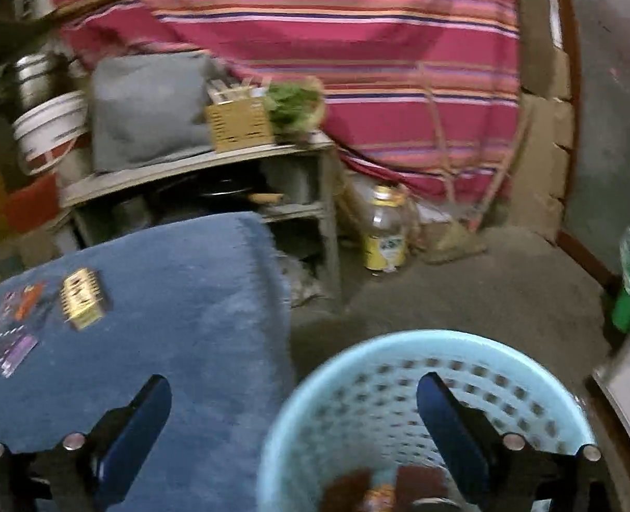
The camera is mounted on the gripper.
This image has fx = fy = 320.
What's the depth to point <365, 484>?
Options: 30.6cm | 52.1cm
30.6cm
For the pale blue basket at <291, 431> and point <319, 196>, whose distance to the camera is larger?
Options: the pale blue basket at <291, 431> | point <319, 196>
point <319, 196>
What's the distance from my viewpoint to point <548, 426>?
Options: 18.8cm | 38.3cm | 78.2cm
18.8cm
What distance is point <389, 264> from the camera at?
Options: 112.4cm | 220.4cm
112.4cm
What is the depth value of point <61, 397>?
Options: 184.6cm | 21.6cm | 44.2cm | 90.3cm
21.6cm
From where this photo was taken, how far away is point <318, 444>?
Options: 23.2cm | 11.1cm
23.2cm
Is point <495, 351> out past 41cm from the camera?
Options: Yes | No
No
distance the pale blue basket at <291, 431> and point <61, 397>
Options: 23.6cm | 34.4cm | 50.1cm | 16.2cm
23.6cm
